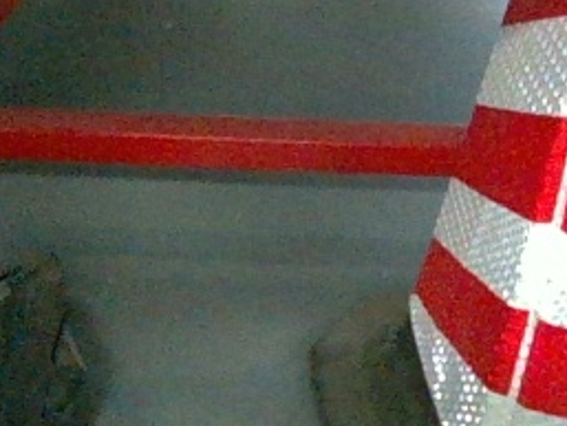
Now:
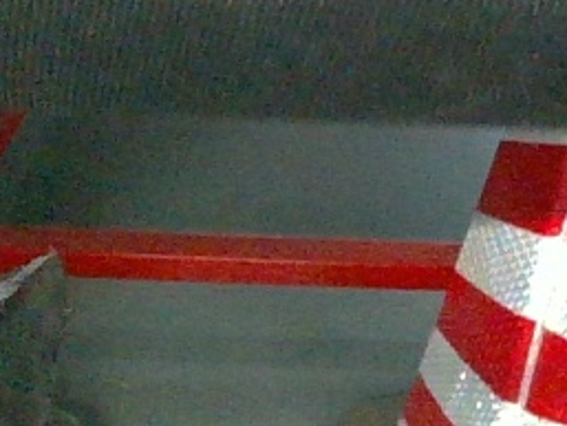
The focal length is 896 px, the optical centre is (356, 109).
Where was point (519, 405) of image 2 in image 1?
[554, 224]
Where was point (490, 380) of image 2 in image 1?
[519, 205]
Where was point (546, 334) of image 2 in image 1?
out of view
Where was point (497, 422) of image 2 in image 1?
[527, 251]
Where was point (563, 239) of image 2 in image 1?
out of view
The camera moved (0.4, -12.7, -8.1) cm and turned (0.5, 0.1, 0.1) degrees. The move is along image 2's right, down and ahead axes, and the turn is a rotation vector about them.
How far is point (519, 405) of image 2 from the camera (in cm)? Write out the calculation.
In image 1: (554, 224)
Lens distortion: small
Without the rotation = (554, 224) rotated by (-0.5, -0.1, -0.1) degrees = (553, 232)
Shift in y = 232 − 405 = -173 px
Pixels from centre = 232 − 109 = 123 px
Depth = (focal length × move down − pixels from centre × move ahead) ÷ shift = (896 × (-12.7) − 123 × (-8.1)) ÷ (-173) = (-11379.2 − (-996.3)) ÷ (-173) = -10382.9 ÷ (-173) = 60.0 cm
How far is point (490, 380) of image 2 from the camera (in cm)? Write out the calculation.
In image 1: (519, 205)
Lens distortion: small
Without the rotation = (519, 205) rotated by (-0.5, -0.1, -0.1) degrees = (518, 213)
Shift in y = 213 − 380 = -167 px
Pixels from centre = 213 − 109 = 104 px
Depth = (focal length × move down − pixels from centre × move ahead) ÷ shift = (896 × (-12.7) − 104 × (-8.1)) ÷ (-167) = (-11379.2 − (-842.4)) ÷ (-167) = -10536.8 ÷ (-167) = 63.1 cm
